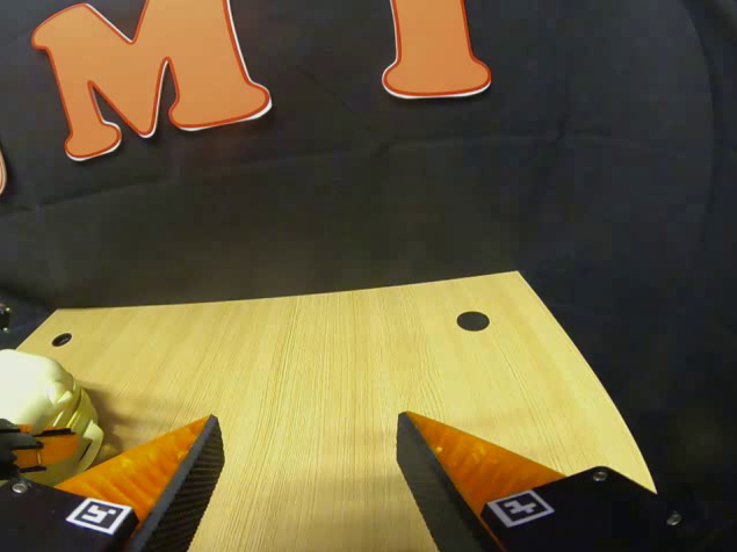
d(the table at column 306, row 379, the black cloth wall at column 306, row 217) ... 282 mm
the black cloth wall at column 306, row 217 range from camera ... 574 mm
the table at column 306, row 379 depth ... 508 mm
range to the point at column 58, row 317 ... 666 mm
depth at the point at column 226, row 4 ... 332 mm
